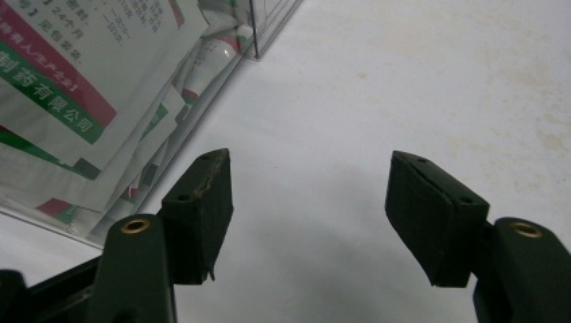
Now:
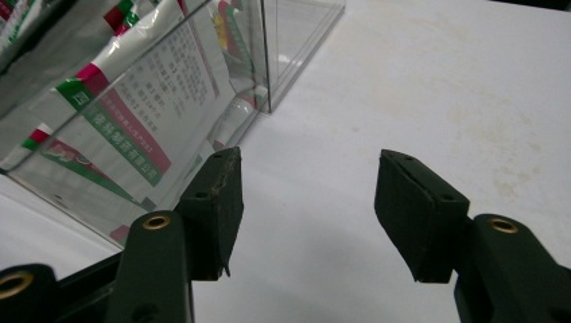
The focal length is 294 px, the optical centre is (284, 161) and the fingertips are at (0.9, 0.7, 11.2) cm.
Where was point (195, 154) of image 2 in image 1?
[155, 102]
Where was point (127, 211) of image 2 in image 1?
[52, 178]
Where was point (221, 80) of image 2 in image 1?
[185, 1]
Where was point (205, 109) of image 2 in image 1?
[163, 39]
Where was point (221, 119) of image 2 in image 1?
[192, 60]
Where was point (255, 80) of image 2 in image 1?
[236, 16]
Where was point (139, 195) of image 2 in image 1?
[68, 155]
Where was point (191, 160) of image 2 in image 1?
[150, 112]
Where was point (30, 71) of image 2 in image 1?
out of view
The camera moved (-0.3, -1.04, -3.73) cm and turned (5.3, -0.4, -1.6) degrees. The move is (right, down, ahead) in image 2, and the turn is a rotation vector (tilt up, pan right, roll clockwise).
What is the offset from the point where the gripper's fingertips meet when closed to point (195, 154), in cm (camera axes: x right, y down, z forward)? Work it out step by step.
Match in image 1: (155, 102)
Lens distortion: small
Without the rotation = (155, 102) rotated by (-5.3, 0.4, 1.6) degrees = (161, 127)
Parallax in x = 161 − 195 = -34 px
Pixels from centre = 161 − 284 = -123 px
Depth = (focal length × move right − pixels from centre × move ahead) / parallax = (294 × (-0.3) − (-123) × (-3.73)) / (-34) = (-88.2 − 458.79) / (-34) = -546.99 / (-34) = 16.1 cm
Right of the camera = (x − centre x) × depth / focal length = (195 − 284) × 16.1 / 294 = -4.9 cm
Down from the camera = (y − centre y) × depth / focal length = (154 − 161) × 16.1 / 294 = -0.4 cm
Offset = (right, down, depth) − fingertips = (-4.9, -0.4, 16.1) − (0.9, 0.7, 11.2) = (-5.8, -1.1, 4.9) cm
Between the fingers? no
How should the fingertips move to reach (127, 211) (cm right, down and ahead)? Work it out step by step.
Match in image 1: (52, 178)
Lens distortion: small
Without the rotation = (52, 178) rotated by (-5.3, 0.4, 1.6) degrees = (53, 199)
Parallax in x = 53 − 127 = -74 px
Pixels from centre = 53 − 284 = -231 px
Depth = (focal length × move right − pixels from centre × move ahead) / parallax = (294 × (-0.3) − (-231) × (-3.73)) / (-74) = (-88.2 − 861.63) / (-74) = -949.83 / (-74) = 12.8 cm
Right of the camera = (x − centre x) × depth / focal length = (127 − 284) × 12.8 / 294 = -6.8 cm
Down from the camera = (y − centre y) × depth / focal length = (211 − 161) × 12.8 / 294 = 2.2 cm
Offset = (right, down, depth) − fingertips = (-6.8, 2.2, 12.8) − (0.9, 0.7, 11.2) = (-7.7, 1.5, 1.6) cm
Between the fingers? no
